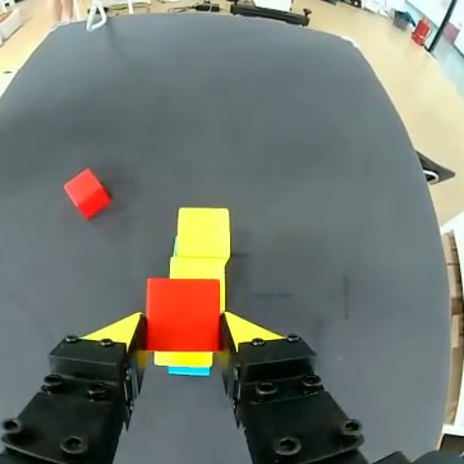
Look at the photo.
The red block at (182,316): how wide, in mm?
30
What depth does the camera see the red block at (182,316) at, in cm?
11
